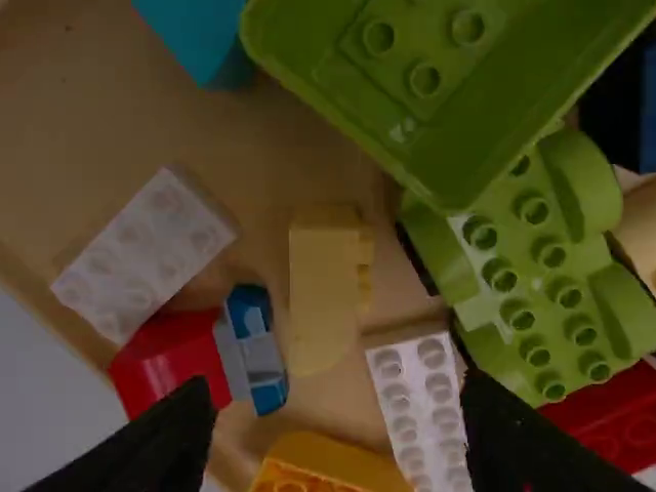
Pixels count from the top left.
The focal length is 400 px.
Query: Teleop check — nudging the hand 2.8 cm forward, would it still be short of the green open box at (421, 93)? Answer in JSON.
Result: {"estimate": true}
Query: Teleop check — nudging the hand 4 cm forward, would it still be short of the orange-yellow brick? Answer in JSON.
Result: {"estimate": false}
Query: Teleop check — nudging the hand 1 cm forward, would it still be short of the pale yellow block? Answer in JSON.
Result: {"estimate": true}
